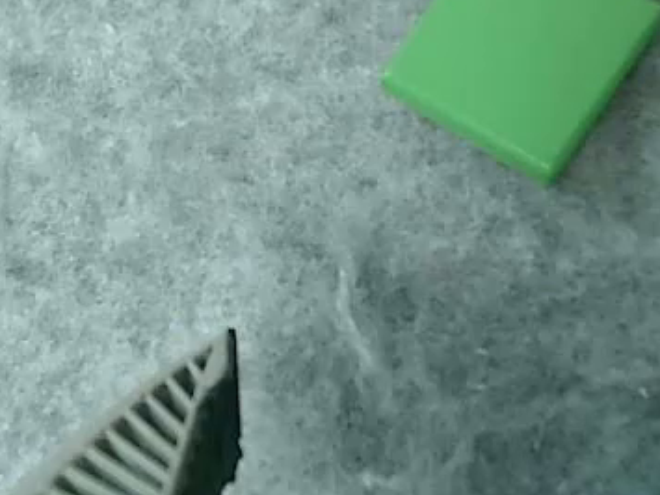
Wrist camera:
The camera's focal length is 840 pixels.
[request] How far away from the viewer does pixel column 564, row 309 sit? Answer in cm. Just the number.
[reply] 14.4
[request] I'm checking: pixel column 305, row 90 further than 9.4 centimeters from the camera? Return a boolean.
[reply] True
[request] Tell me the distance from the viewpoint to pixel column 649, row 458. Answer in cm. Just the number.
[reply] 13.7
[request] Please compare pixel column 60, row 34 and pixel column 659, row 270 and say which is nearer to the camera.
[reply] pixel column 659, row 270
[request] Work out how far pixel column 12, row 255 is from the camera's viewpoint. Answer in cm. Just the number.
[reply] 17.1
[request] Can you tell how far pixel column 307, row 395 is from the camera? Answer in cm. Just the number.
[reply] 15.1
